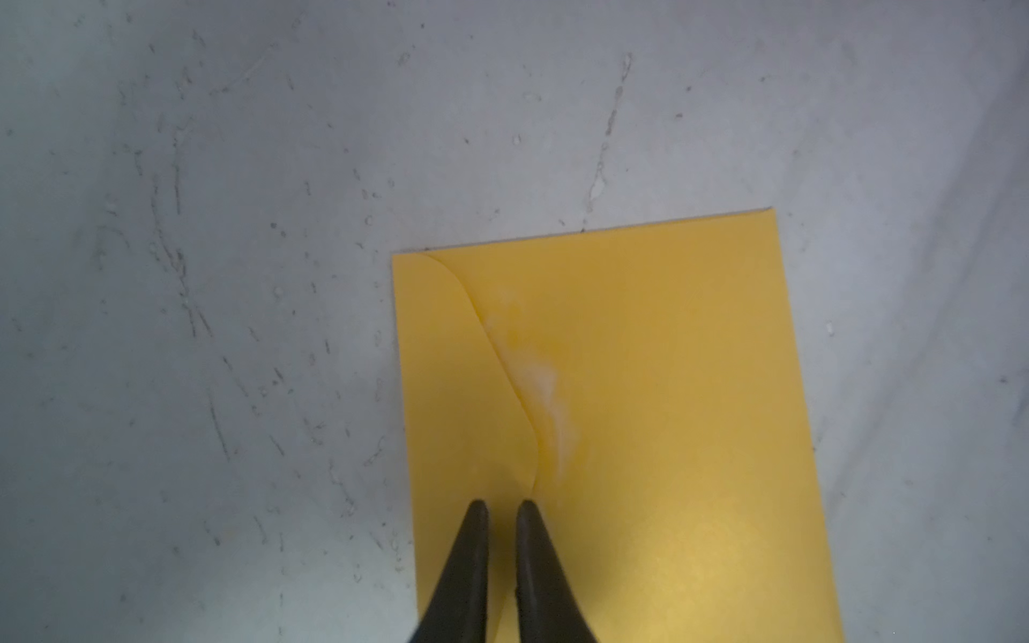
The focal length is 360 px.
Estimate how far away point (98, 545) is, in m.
0.12
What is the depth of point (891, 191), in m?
0.10
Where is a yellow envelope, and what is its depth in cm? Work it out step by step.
Position in the image: (602, 369)
Edge pixels: (410, 473), (808, 424)
Span in pixels = √((808 − 410)² + (473 − 424)²) = 401 px
True span ≈ 11.8 cm
Depth = focal length × true span / span in pixels = 360 × 11.8 / 401 = 10.6 cm
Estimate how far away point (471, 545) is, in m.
0.08
